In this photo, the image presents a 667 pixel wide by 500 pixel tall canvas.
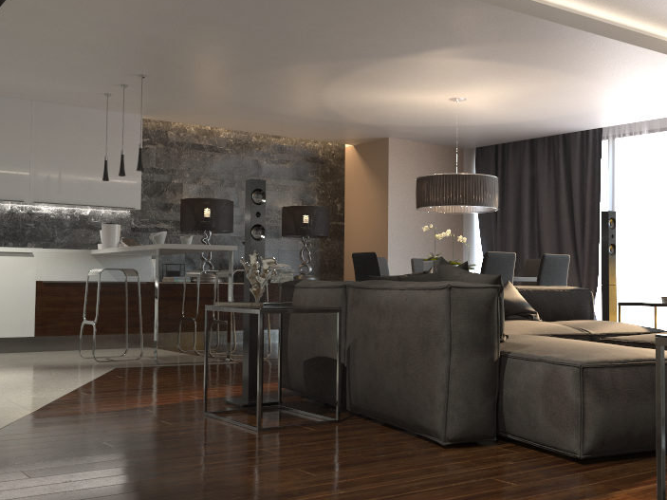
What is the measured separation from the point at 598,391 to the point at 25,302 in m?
6.43

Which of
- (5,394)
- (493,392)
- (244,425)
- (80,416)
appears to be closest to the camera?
(493,392)

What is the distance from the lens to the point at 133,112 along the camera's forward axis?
9107 mm

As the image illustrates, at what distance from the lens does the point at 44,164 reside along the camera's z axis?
28.4 ft

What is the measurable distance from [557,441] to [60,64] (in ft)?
18.2

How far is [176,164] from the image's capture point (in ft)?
32.2

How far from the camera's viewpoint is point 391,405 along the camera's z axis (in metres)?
3.82

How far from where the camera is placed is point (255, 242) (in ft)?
15.6

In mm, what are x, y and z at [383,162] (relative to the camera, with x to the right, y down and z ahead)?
(631, -1087, 10362)

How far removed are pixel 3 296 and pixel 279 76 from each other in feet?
11.0

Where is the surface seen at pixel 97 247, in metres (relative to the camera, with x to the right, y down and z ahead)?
(-2.55, -0.03, 9.26)

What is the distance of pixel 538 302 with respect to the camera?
5.86 m

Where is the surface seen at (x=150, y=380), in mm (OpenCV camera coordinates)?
(-1259, 904, 5877)

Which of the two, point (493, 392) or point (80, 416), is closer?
point (493, 392)

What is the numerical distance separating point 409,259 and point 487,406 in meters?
7.01

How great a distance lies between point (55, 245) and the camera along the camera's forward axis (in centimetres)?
903

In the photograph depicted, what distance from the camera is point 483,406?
136 inches

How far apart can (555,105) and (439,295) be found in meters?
5.38

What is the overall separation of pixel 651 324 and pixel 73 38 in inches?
265

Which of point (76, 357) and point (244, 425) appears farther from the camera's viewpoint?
point (76, 357)

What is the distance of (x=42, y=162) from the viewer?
866 centimetres

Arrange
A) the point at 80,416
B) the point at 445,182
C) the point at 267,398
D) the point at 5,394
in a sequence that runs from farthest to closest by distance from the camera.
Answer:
the point at 445,182, the point at 5,394, the point at 267,398, the point at 80,416

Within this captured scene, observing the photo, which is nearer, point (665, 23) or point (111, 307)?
point (665, 23)
